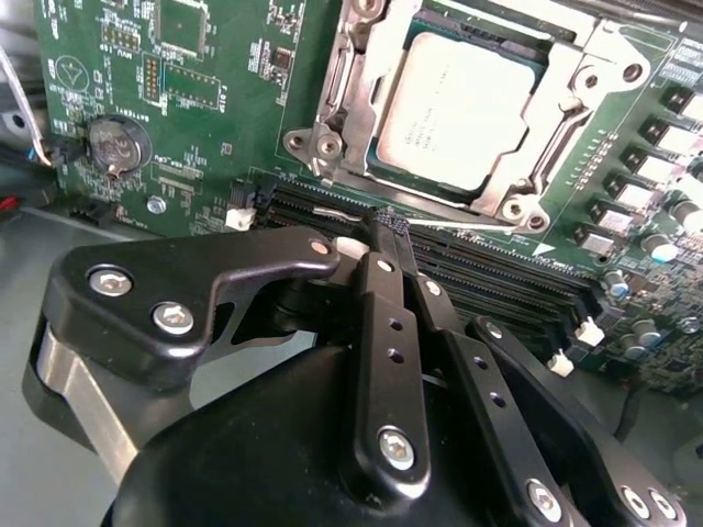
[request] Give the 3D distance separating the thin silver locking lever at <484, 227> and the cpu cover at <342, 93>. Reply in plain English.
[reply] Approximately 0.072 m.
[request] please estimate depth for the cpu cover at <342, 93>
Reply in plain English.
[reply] Around 0.140 m.
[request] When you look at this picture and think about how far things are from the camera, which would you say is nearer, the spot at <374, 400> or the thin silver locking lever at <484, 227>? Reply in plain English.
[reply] It looks like the spot at <374, 400> is nearer.
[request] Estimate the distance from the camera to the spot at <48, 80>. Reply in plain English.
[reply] Around 0.159 m.
